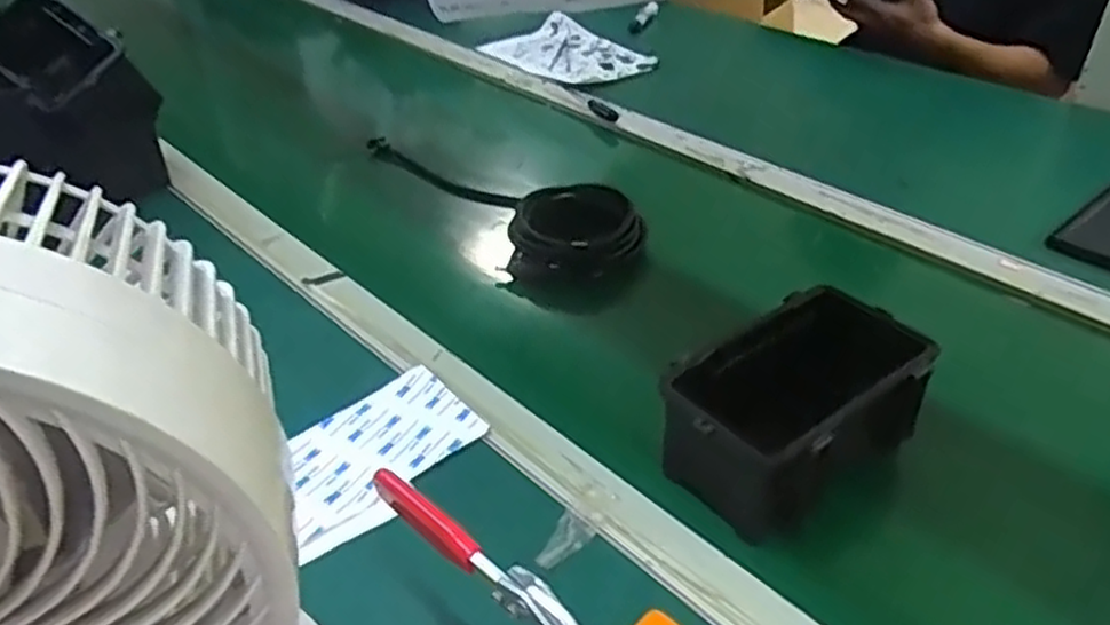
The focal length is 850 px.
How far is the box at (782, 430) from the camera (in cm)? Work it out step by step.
Edges: (680, 485), (899, 321)
Real size ~ 18.1 cm
Apparent size = sqrt((899 - 680)**2 + (485 - 321)**2) = 274 px
Depth = focal length * real size / apparent size = 850 * 18.1 / 274 = 56.1 cm
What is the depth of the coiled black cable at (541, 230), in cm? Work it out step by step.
Edges: (376, 158), (640, 216)
Real size ~ 28.9 cm
Apparent size = sqrt((640 - 376)**2 + (216 - 158)**2) = 270 px
Depth = focal length * real size / apparent size = 850 * 28.9 / 270 = 91.0 cm
